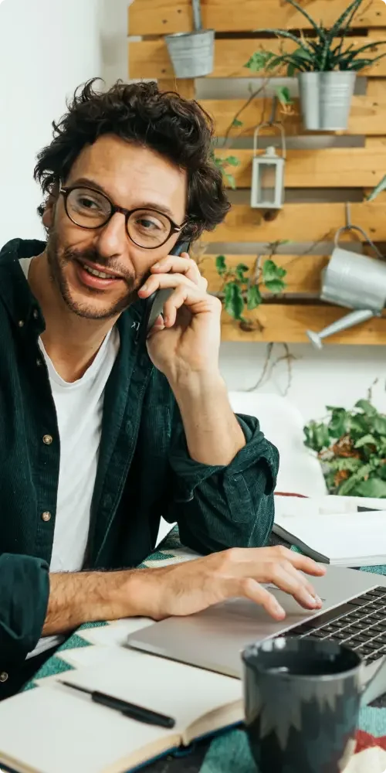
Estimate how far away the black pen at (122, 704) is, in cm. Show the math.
Opposite edges: (61, 683), (175, 725)
Physical size parallel to the image plane: about 8.4 cm
Size in pixels = sqrt((175 - 61)^2 + (725 - 683)^2) = 121 px
Focal length: about 880 px
Distance from the camera = focal length * physical size / size in pixels = 880 * 8.4 / 121 = 61.1 cm
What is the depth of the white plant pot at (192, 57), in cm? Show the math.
Opposite edges: (167, 52), (214, 52)
Physical size parallel to the image plane: about 14.5 cm
Size in pixels = 214 - 167 = 47 px
Distance from the camera = focal length * physical size / size in pixels = 880 * 14.5 / 47 = 271.5 cm
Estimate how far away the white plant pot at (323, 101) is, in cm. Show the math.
Opposite edges: (328, 71), (327, 132)
Physical size parallel to the image plane: about 18.2 cm
Size in pixels = sqrt((328 - 327)^2 + (132 - 71)^2) = 61 px
Distance from the camera = focal length * physical size / size in pixels = 880 * 18.2 / 61 = 262.6 cm
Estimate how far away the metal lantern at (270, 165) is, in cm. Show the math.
Opposite edges: (270, 123), (266, 209)
Physical size parallel to the image plane: about 27.4 cm
Size in pixels = sqrt((270 - 266)^2 + (209 - 123)^2) = 86 px
Distance from the camera = focal length * physical size / size in pixels = 880 * 27.4 / 86 = 280.4 cm
